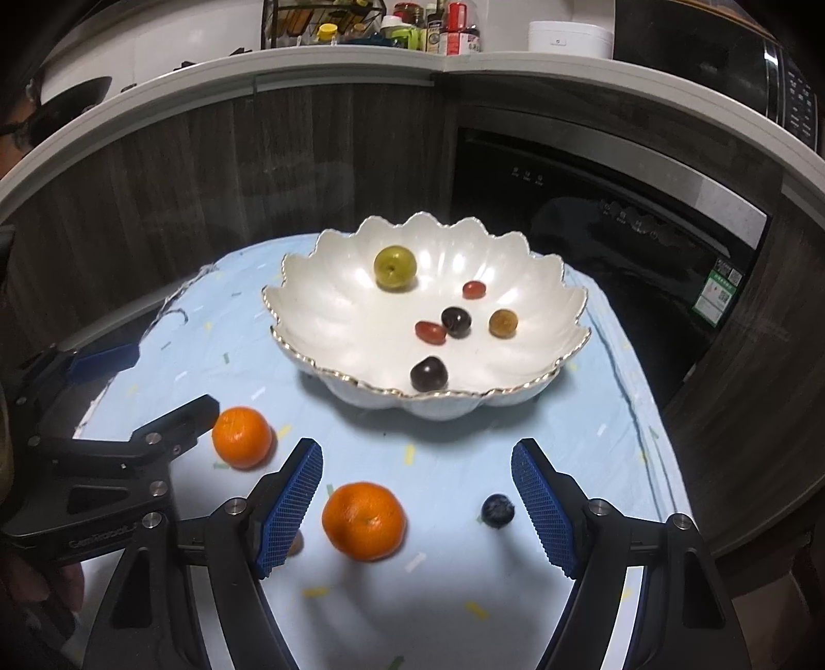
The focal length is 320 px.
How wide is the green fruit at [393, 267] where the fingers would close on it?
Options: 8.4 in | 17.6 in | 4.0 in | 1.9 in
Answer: 1.9 in
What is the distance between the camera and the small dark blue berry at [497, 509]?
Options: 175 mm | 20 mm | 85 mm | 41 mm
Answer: 175 mm
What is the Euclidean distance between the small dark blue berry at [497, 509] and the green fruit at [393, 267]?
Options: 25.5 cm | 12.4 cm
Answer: 25.5 cm
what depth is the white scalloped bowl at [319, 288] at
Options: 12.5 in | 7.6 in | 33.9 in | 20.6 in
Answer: 12.5 in
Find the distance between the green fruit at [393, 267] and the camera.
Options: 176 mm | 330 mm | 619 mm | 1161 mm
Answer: 330 mm
